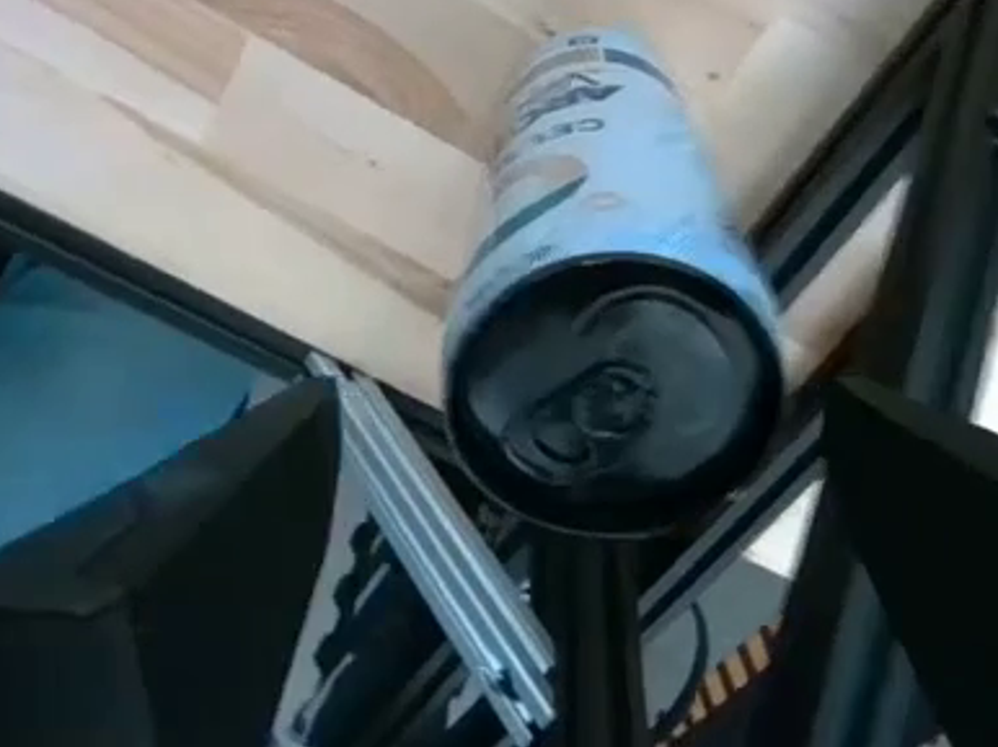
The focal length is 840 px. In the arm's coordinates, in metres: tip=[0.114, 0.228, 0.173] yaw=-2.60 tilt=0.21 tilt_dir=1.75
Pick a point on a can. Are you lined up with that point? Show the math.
Can: pixel (614, 360)
Going straight down, the gripper lands at: (607, 314)
Offset right in the picture ~ 0.002 m
Offset up in the picture ~ -0.009 m
Picture right, in the arm's axes = (cos(yaw), sin(yaw)) = (cos(-2.60), sin(-2.60)) = (-0.857, -0.516)
Picture up, in the arm's axes = (-sin(yaw), cos(yaw)) = (0.516, -0.857)
Move = offset right * picture right + offset up * picture up = 0.002 * (-0.857, -0.516) + (-0.009) * (0.516, -0.857) = (-0.006, 0.007) m
Target = tip + move = (0.114, 0.228) + (-0.006, 0.007) = (0.108, 0.235) m
Distance to move = sqrt((-0.006)**2 + 0.007**2) = 0.009 m
Lined up (within 0.02 m)? 0.009 < 0.02, so yes
